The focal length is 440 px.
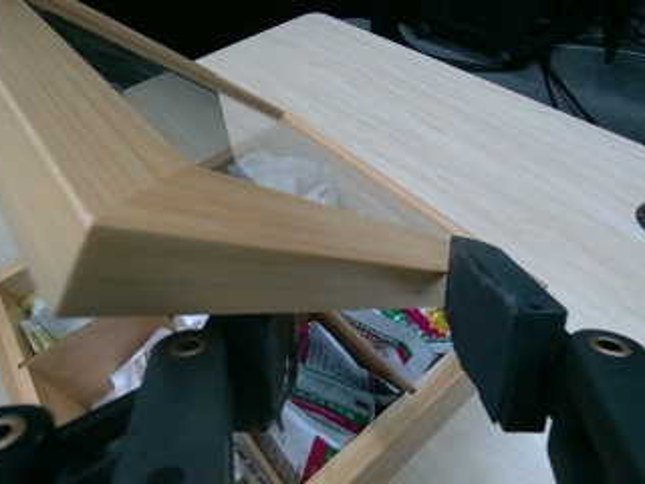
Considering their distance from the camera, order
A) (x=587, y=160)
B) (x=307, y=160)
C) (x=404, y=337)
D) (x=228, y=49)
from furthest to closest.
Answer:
(x=228, y=49), (x=587, y=160), (x=307, y=160), (x=404, y=337)

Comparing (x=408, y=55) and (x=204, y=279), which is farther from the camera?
(x=408, y=55)

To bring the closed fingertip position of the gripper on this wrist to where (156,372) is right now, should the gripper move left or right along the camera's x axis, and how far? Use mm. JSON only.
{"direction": "left", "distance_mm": 35}

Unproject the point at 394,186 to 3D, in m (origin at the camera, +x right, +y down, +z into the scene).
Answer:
(0.047, -0.036, 0.284)

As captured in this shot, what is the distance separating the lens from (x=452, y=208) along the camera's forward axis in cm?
37.6

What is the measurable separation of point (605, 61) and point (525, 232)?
1.525 m

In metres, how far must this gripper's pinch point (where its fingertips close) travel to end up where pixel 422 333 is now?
0.138

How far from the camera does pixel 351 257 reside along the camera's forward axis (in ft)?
0.270

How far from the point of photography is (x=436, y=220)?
0.258m

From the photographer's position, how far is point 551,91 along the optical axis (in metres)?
1.579

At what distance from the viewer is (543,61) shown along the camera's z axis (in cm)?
167.5

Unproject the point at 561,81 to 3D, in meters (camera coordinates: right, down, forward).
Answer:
(0.885, -0.594, 1.594)

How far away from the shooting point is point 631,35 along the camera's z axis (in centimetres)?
177.1

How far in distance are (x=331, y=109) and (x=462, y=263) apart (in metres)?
0.427

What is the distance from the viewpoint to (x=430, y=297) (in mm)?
126

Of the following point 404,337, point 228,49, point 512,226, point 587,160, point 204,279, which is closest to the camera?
point 204,279

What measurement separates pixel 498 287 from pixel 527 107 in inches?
18.10

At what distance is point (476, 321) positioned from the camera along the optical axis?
0.270ft

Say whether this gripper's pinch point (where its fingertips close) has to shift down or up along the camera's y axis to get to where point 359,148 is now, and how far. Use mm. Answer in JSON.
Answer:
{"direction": "up", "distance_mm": 100}

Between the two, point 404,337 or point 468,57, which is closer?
point 404,337

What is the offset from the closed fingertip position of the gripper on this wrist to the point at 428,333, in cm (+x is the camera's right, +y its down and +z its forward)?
(4.6, 4.3, 12.3)

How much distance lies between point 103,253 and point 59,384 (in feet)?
0.792

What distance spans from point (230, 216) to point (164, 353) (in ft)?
0.077

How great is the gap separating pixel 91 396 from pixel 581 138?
1.545 feet

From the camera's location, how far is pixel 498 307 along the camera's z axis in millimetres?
73

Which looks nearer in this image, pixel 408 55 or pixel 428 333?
pixel 428 333

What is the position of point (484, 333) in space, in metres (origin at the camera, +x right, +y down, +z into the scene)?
(0.030, 0.017, 0.079)
